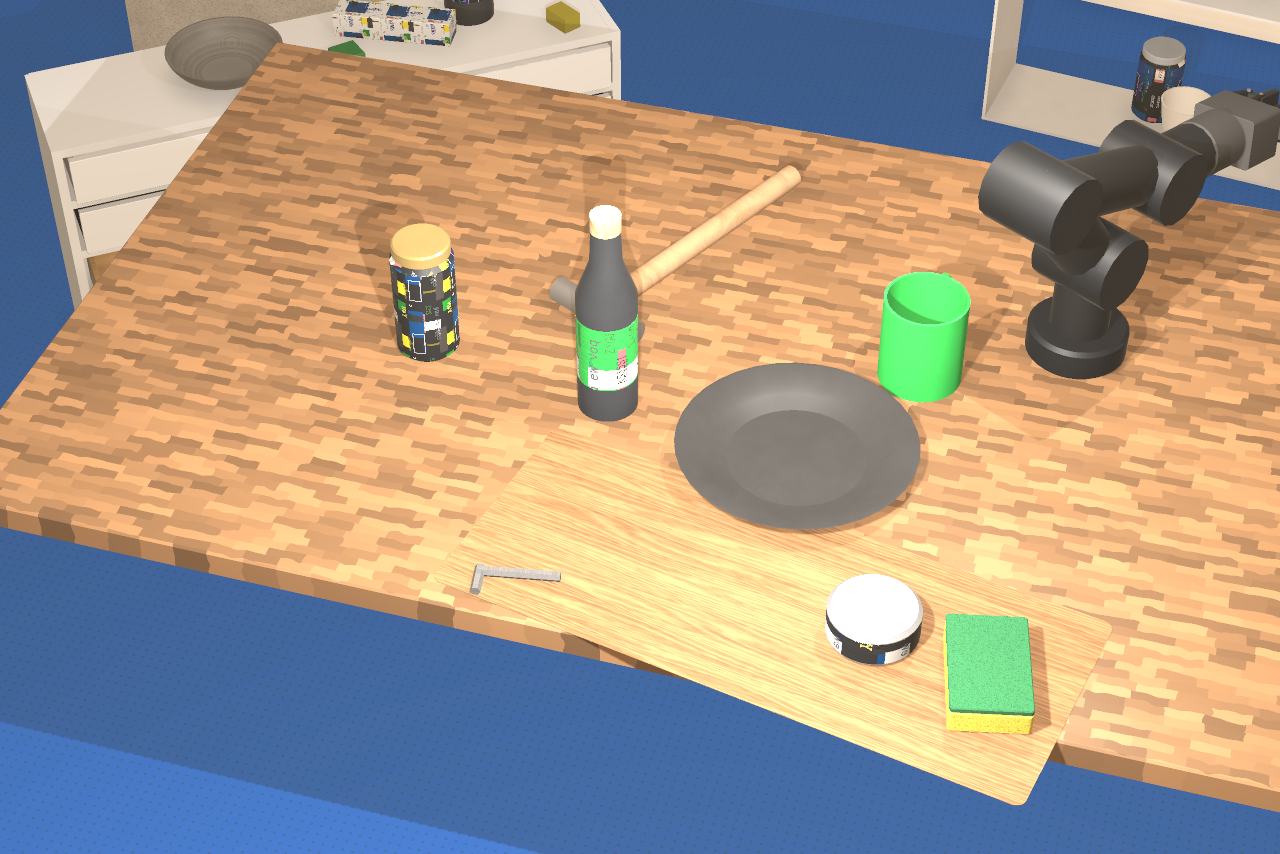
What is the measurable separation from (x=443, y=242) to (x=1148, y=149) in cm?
69.5

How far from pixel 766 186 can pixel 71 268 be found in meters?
1.426

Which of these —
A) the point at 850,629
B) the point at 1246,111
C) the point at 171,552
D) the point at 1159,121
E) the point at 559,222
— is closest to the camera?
the point at 850,629

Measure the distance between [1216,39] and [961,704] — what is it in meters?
2.703

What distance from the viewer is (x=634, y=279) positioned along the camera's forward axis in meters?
2.409

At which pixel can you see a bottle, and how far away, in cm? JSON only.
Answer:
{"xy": [606, 324], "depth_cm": 220.0}

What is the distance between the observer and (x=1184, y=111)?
13.516 ft

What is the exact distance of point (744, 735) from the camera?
3.112 metres

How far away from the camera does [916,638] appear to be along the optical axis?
2.046 m

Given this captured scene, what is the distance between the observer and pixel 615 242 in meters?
2.158

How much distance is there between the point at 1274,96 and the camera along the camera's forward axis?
2.436 meters

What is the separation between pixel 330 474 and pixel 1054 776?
4.113ft

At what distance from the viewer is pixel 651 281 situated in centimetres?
242.0

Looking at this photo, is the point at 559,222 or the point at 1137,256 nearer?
the point at 1137,256

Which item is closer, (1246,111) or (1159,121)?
(1246,111)

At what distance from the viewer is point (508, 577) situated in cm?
212.2

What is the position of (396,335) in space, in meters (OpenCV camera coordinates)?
(-0.246, -0.093, 2.351)

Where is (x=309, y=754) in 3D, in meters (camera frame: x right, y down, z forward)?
(-0.439, 0.435, 3.089)

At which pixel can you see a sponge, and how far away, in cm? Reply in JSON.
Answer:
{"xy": [988, 674], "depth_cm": 199.7}
